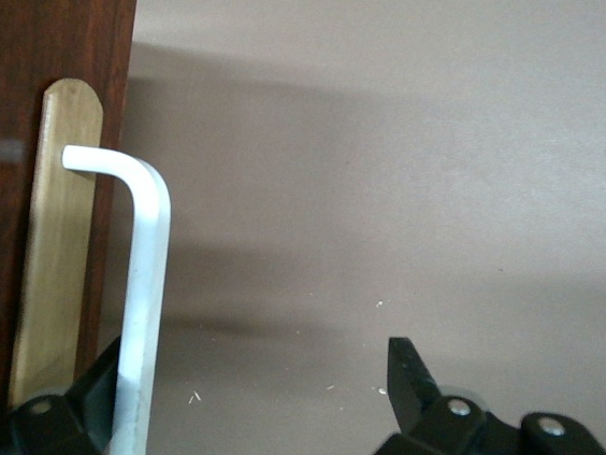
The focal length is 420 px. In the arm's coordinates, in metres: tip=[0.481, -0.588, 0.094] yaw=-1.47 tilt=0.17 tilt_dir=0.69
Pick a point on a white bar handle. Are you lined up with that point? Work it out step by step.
White bar handle: at (141, 178)
Where the gripper would land: (291, 306)
Offset right in the picture ≈ -0.029 m
Offset up in the picture ≈ 0.067 m
Picture right, in the arm's axes = (cos(yaw), sin(yaw)) = (cos(-1.47), sin(-1.47)) = (0.101, -0.995)
Picture up, in the arm's axes = (-sin(yaw), cos(yaw)) = (0.995, 0.101)
Move = offset right × picture right + offset up × picture up = -0.029 × (0.101, -0.995) + 0.067 × (0.995, 0.101) = (0.064, 0.036) m
New position = tip + move = (0.481, -0.588) + (0.064, 0.036) = (0.545, -0.552) m
Length of the move = √(0.064² + 0.036²) = 0.073 m
Lined up (within 0.02 m)? 0.073 ≥ 0.02, so no
